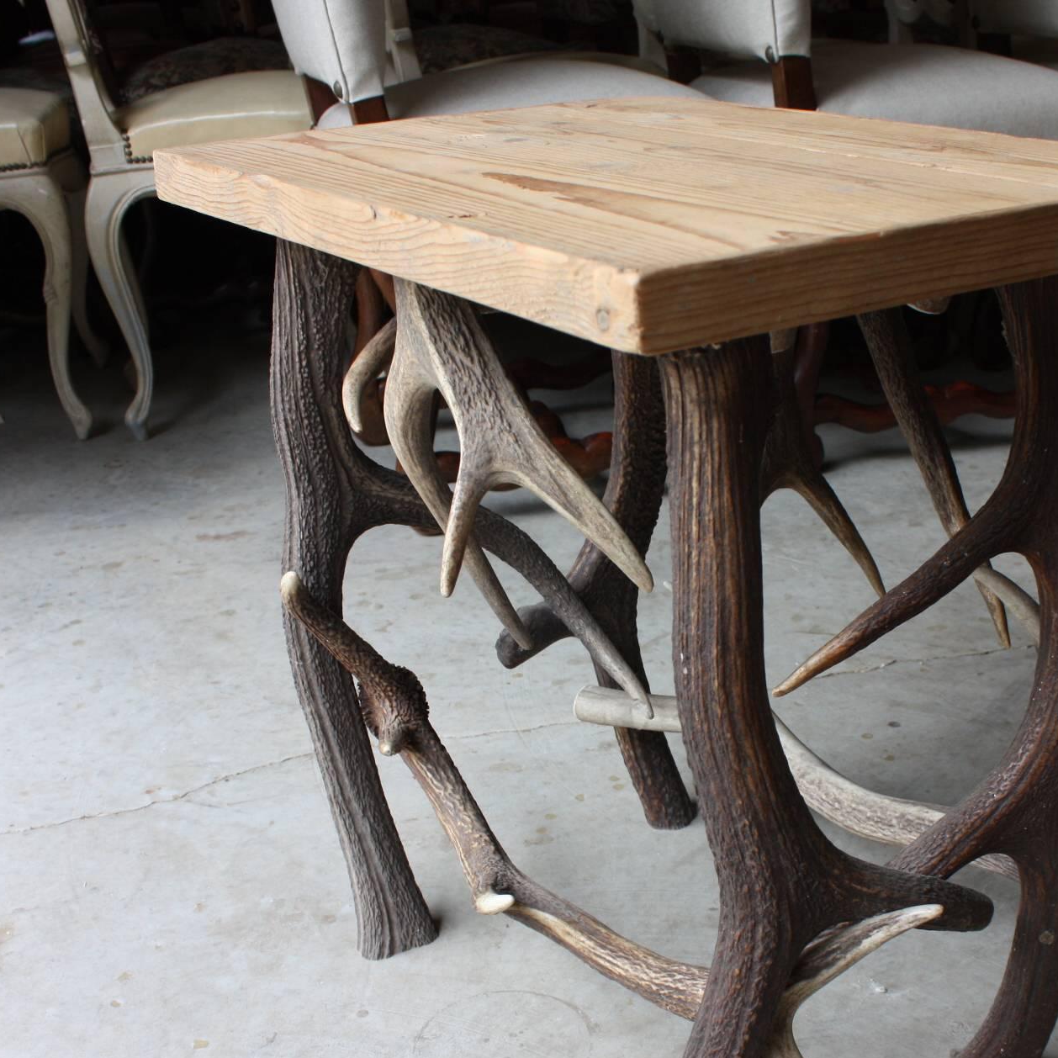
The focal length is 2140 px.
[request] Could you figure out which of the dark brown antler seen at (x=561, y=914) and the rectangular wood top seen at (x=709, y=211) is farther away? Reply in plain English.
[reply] The farther one is the dark brown antler.
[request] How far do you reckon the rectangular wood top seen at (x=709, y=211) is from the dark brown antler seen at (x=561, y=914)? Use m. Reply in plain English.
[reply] Around 0.55 m, point to point.
